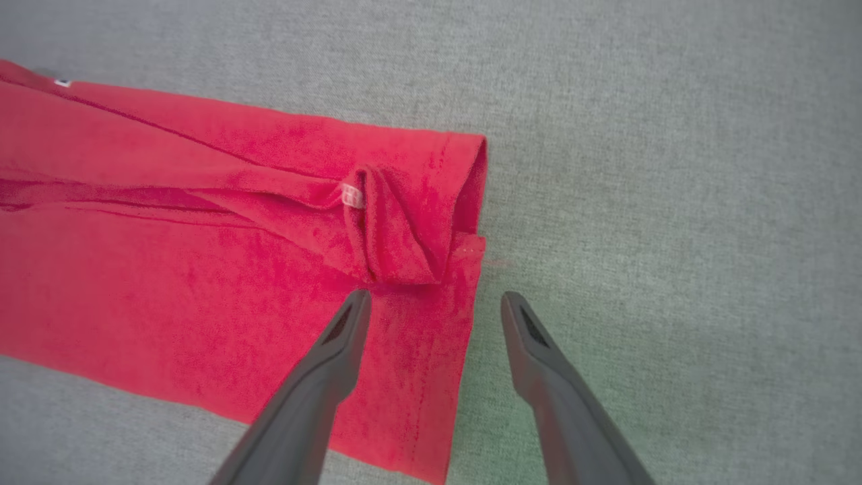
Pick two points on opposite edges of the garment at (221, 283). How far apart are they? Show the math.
Real span ≈ 13.2 cm
Edges: (203, 407), (249, 107)
Apparent span = sqrt((249 - 203)^2 + (407 - 107)^2) = 304 px
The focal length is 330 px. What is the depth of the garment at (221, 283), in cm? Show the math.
Distance from the camera = focal length * real span / apparent span = 330 * 13.2 / 304 = 14.3 cm
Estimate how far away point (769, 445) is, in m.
0.12
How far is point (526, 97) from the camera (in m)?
0.15
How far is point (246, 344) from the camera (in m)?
0.13
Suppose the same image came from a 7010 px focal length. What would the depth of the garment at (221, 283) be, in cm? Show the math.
Distance from the camera = focal length * real span / apparent span = 7010 * 13.2 / 304 = 304.4 cm
